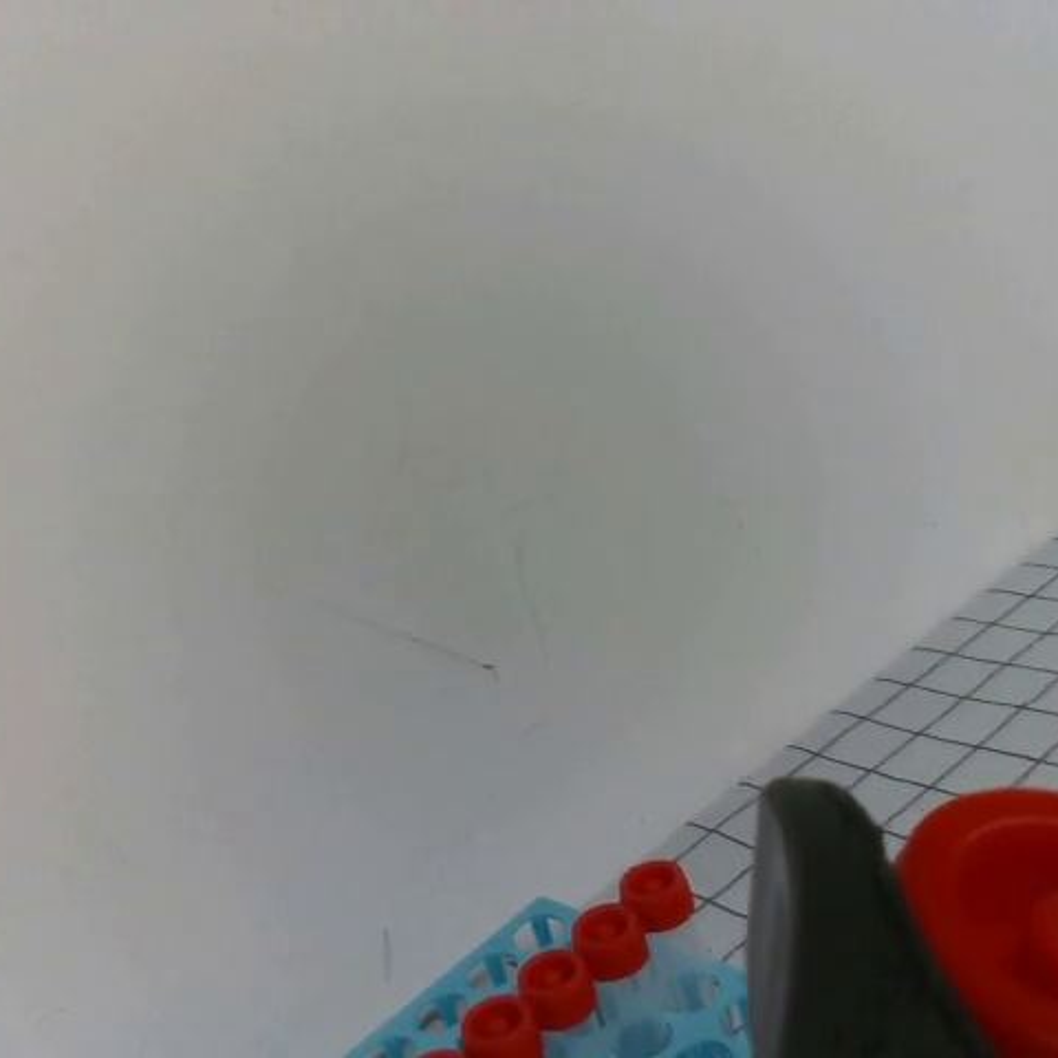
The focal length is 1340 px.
Operator: How wide is the cap at (x=655, y=887), for grasping purposes? No need to be exact. Tell me briefly.
Robot: Around 0.03 metres across.
